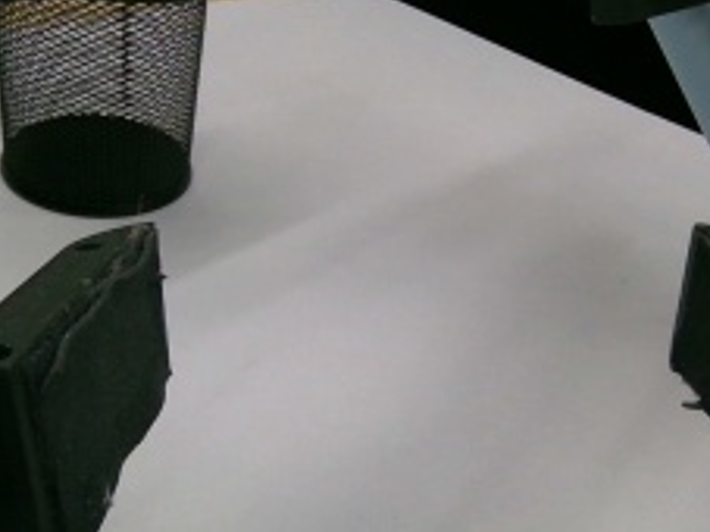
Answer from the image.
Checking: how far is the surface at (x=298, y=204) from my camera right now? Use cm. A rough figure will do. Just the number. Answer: 34
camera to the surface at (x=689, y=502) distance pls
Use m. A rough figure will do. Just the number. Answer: 0.24
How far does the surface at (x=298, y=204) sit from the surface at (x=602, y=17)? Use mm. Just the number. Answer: 173
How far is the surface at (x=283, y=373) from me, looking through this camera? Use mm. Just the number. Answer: 246
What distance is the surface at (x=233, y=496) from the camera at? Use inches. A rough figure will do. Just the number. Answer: 8
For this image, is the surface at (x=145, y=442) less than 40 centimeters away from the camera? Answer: yes
